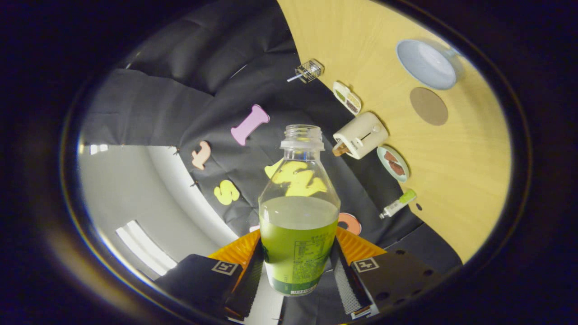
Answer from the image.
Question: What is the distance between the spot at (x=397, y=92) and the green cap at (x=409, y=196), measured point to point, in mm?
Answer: 514 mm

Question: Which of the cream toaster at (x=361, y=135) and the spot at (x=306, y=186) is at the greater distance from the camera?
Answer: the cream toaster at (x=361, y=135)

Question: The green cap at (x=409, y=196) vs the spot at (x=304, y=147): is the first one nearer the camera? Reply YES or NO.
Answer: NO

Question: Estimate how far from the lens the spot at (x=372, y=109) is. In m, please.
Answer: 0.467 m

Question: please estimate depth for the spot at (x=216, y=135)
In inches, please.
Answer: 34.7 in

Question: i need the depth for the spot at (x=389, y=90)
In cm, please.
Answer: 29.4 cm

